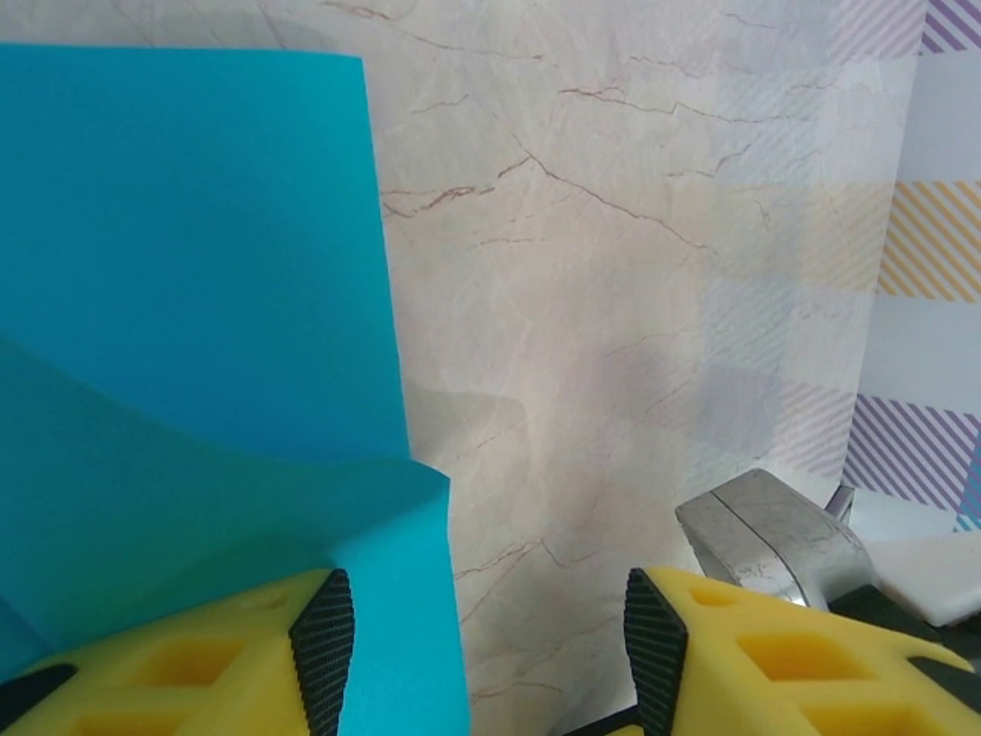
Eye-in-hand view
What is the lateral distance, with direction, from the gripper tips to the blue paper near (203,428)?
3.5 centimeters to the left or so.

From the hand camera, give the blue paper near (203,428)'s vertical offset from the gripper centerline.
That's 3.3 centimeters up, gripper frame.

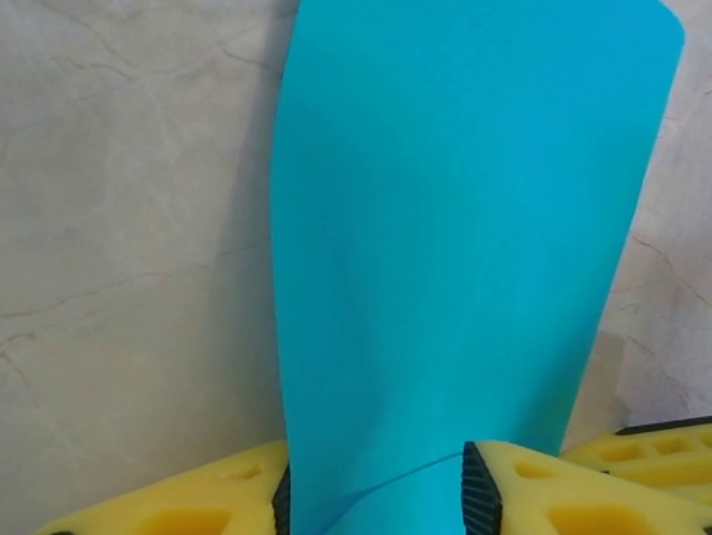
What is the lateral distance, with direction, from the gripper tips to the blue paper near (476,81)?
1.8 centimeters to the right or so.

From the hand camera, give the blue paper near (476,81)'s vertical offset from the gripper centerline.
That's 5.3 centimeters up, gripper frame.

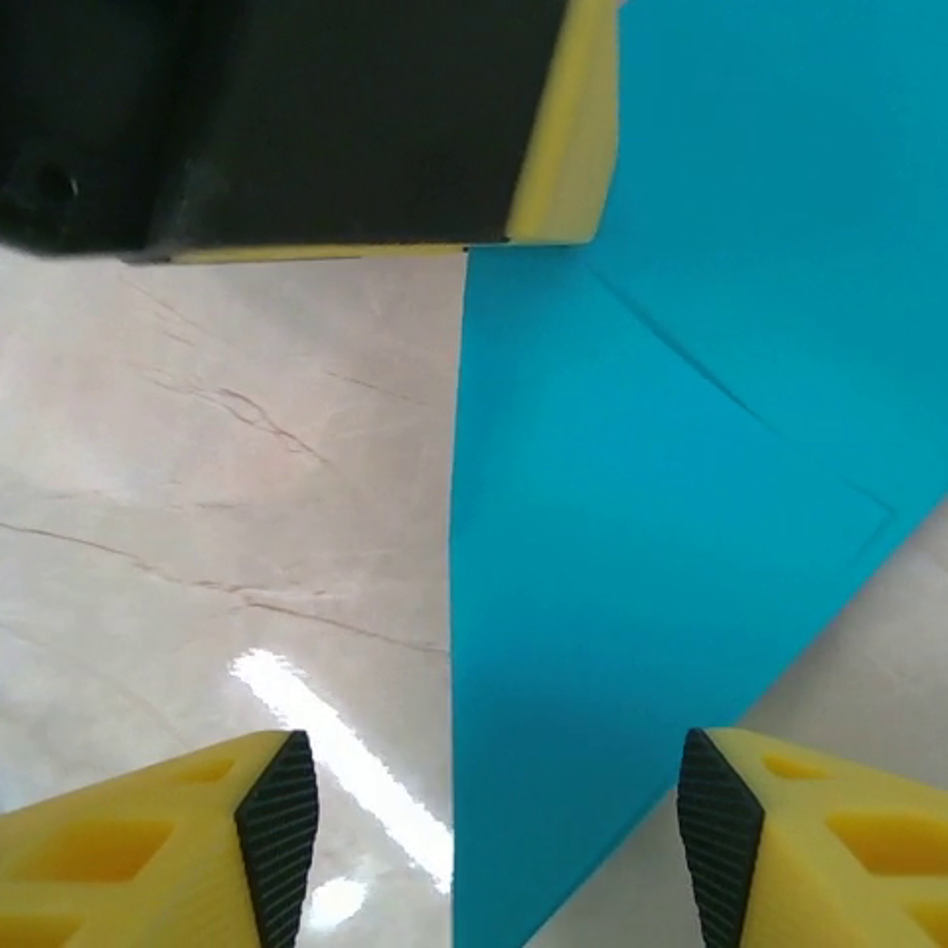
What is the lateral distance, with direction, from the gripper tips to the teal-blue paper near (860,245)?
6.0 centimeters to the right or so.

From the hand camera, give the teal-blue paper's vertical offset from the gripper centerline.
That's 5.0 centimeters up, gripper frame.

